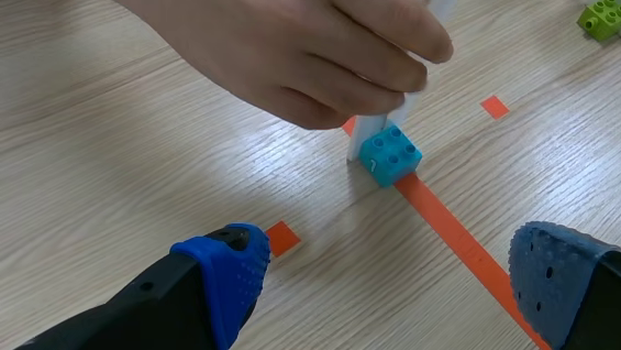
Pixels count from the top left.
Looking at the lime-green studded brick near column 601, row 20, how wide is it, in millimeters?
Roughly 37 millimetres.
